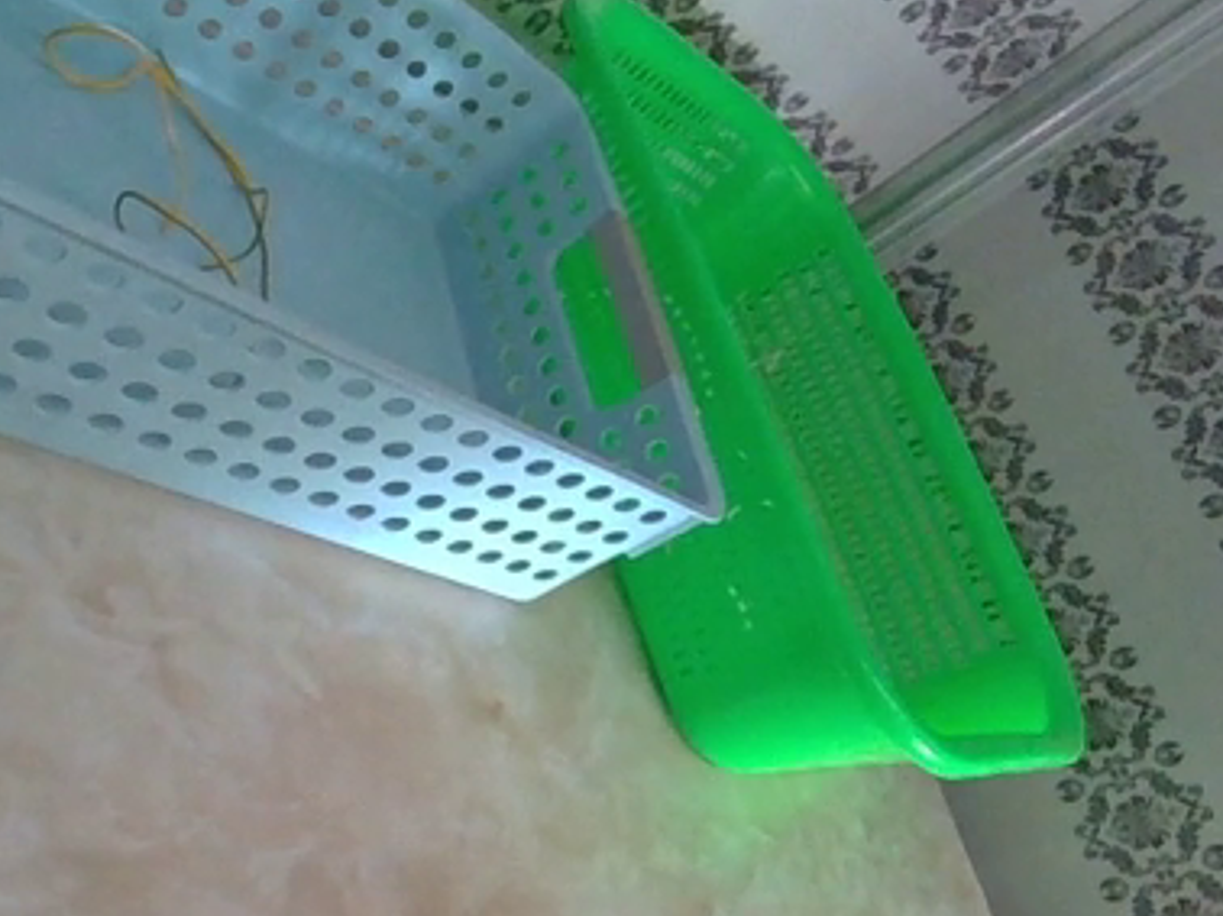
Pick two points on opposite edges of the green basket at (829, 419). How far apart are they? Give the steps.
Physical span ~ 30.7 cm
Edges: (573, 50), (902, 754)
Span in pixels = sqrt((902 - 573)**2 + (754 - 50)**2) = 777 px
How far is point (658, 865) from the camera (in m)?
0.465
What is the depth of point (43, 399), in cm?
31.2
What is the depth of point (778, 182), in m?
0.690
